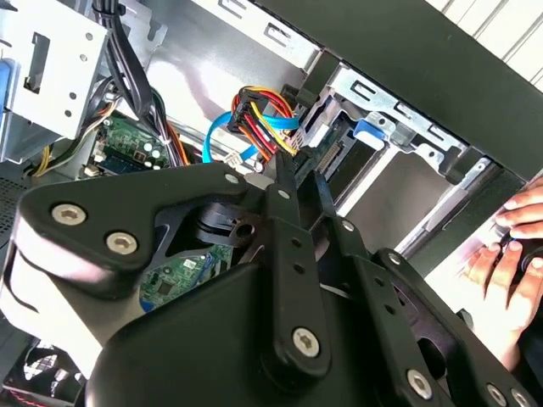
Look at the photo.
Operator: So how far away from us is the spot at pixel column 13, row 86 in this picture?
(A) 3.1 cm
(B) 5.4 cm
(C) 9.3 cm
(D) 16.0 cm
Robot: (D) 16.0 cm
Operator: Work out how much farther the spot at pixel column 187, row 32 lies from the camera than the spot at pixel column 304, row 196 does.
(A) 4.4 cm
(B) 14.1 cm
(C) 6.5 cm
(D) 9.6 cm
Robot: (B) 14.1 cm
Operator: Give me the depth of the spot at pixel column 131, row 270.
(A) 3.3 cm
(B) 6.6 cm
Robot: (B) 6.6 cm
